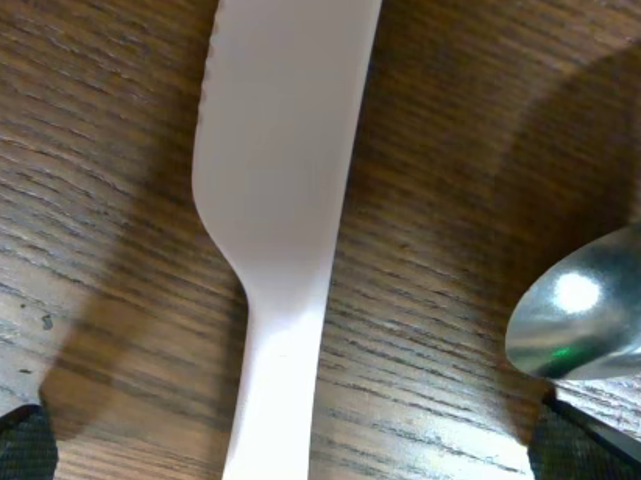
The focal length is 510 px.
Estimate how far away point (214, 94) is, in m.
0.07
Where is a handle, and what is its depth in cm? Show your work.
Pixel: (265, 477)
Endpoints: (234, 417), (309, 424)
Span in pixels = sqrt((309 - 234)^2 + (424 - 417)^2) = 75 px
Actual span: about 1.4 cm
Depth = focal length * actual span / span in pixels = 510 * 1.4 / 75 = 9.5 cm
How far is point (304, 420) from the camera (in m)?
0.10
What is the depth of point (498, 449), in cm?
10.0
